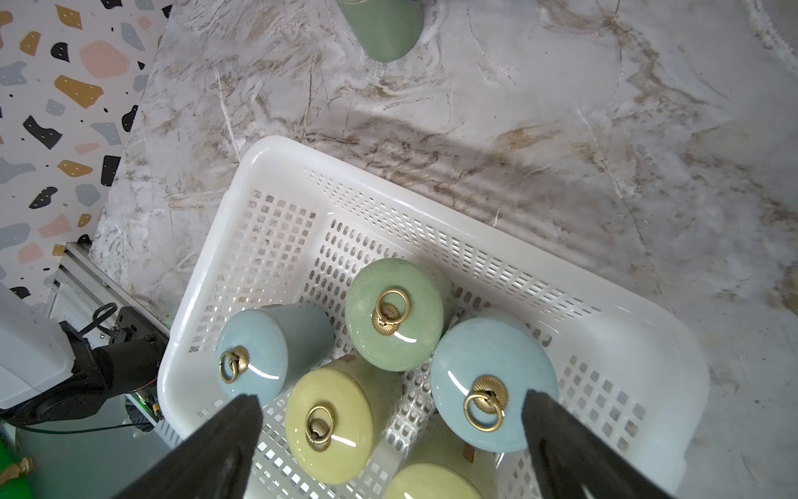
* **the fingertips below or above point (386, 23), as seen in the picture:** below
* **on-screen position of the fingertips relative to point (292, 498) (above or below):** above
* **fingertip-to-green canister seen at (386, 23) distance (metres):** 0.320
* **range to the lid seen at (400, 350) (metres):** 0.204
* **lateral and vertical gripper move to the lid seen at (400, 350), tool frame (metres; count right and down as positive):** 0.004, 0.065
